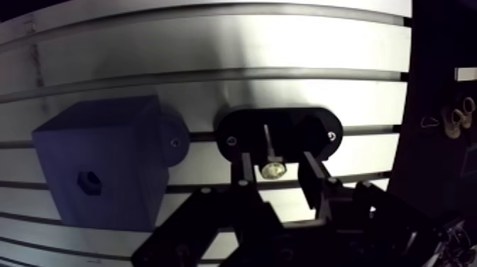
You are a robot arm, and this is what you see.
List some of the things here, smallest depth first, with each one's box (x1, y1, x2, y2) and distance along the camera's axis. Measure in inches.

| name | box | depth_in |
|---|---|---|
| blue plastic box | [33, 97, 190, 231] | 5.9 |
| brown shoe | [442, 107, 464, 139] | 45.6 |

